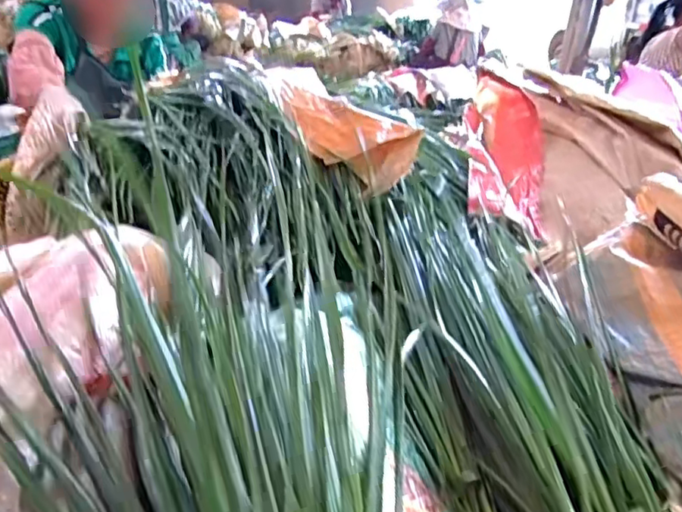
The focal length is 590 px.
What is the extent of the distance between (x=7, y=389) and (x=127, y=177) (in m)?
0.421

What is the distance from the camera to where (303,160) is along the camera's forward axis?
790mm

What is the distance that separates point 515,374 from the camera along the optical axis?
56.5cm

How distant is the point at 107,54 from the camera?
66.23 inches

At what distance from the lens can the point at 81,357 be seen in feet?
1.491

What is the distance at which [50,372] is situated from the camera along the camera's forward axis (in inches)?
16.67

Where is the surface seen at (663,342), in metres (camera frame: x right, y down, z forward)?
(0.327, 0.088, 0.599)

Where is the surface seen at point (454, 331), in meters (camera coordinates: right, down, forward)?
(0.121, 0.080, 0.631)

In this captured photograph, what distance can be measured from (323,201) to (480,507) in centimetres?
40.1

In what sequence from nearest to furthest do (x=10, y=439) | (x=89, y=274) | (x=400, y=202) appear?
(x=10, y=439)
(x=89, y=274)
(x=400, y=202)

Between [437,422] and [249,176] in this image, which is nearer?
[437,422]

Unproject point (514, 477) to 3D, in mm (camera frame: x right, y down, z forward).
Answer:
(151, 193, 516)

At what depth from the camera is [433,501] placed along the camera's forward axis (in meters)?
0.504

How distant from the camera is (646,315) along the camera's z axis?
63.5cm

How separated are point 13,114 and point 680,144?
1206 mm

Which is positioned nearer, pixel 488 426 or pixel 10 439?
pixel 10 439

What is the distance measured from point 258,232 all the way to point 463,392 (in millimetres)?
300

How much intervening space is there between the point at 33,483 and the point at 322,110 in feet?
2.121

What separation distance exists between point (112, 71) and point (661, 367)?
5.209ft

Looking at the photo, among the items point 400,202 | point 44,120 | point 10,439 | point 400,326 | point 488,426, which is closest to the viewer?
point 10,439

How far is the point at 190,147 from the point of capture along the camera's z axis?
2.677 ft

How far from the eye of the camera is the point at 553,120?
119.5 cm

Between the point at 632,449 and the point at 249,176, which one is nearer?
the point at 632,449
